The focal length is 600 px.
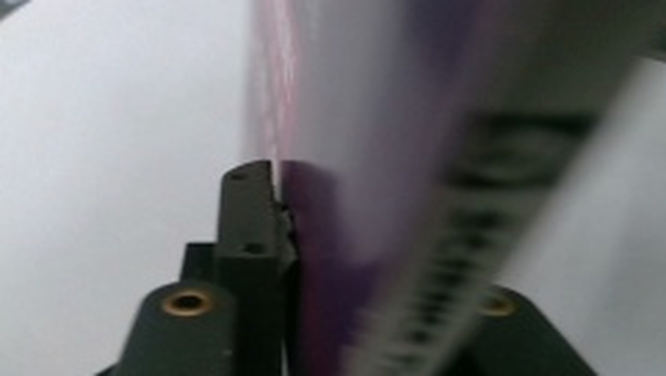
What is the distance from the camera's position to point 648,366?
299 millimetres

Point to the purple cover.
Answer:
(399, 167)

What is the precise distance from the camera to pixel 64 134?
0.368 meters

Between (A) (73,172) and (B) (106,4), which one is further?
(B) (106,4)

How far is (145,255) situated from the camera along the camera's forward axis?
12.31 inches

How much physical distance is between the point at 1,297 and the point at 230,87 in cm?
20.1

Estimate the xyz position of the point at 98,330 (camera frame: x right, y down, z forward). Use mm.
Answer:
(-116, 70, 281)

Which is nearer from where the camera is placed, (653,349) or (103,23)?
(653,349)

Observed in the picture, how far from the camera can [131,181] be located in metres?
0.347

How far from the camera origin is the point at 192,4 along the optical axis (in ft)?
1.551

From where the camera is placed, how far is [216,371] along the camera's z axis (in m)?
0.061

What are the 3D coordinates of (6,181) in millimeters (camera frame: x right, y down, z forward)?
(-194, -5, 338)

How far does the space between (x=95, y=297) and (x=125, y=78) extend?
177mm

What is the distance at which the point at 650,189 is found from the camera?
0.379 metres

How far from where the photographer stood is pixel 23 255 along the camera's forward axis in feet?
1.000

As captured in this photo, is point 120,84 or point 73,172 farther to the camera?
point 120,84

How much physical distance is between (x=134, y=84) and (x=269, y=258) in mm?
358

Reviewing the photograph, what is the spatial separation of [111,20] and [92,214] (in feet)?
0.629
